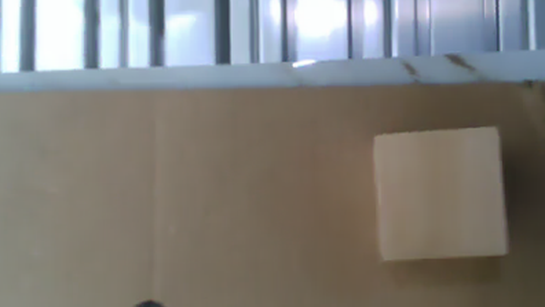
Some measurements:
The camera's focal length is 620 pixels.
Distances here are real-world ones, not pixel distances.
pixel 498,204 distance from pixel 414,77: 104mm
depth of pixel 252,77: 371mm
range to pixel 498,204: 280mm
